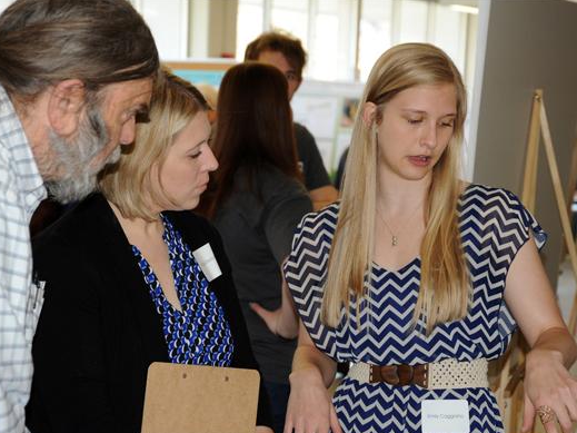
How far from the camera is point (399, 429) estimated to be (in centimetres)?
194

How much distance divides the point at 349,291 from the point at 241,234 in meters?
0.81

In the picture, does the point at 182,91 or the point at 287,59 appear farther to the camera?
the point at 287,59

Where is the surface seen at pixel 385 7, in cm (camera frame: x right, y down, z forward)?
(185, -401, 1695)

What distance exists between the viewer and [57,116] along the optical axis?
1293 mm

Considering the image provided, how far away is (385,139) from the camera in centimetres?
205

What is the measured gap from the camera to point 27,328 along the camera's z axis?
4.14 feet

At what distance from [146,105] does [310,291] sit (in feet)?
2.58

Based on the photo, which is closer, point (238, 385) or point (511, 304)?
point (238, 385)

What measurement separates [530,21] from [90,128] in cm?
220

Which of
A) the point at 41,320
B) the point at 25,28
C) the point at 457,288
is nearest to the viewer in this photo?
the point at 25,28

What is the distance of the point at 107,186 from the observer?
1.87 meters

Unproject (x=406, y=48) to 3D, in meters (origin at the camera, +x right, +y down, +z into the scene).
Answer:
(0.27, -0.38, 2.02)

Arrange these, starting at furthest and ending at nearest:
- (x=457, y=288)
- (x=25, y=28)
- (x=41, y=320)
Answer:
(x=457, y=288) → (x=41, y=320) → (x=25, y=28)

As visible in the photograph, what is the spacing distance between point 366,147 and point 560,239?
5.75 feet

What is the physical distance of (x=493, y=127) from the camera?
10.0ft

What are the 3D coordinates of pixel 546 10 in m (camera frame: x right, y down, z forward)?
(0.94, -0.75, 3.23)

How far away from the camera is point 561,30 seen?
132 inches

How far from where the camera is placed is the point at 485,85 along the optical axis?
2.97 m

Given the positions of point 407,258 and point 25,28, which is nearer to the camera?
point 25,28

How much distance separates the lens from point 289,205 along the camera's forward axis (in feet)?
8.83

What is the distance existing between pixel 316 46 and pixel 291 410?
14122mm

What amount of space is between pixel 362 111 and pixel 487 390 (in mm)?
699
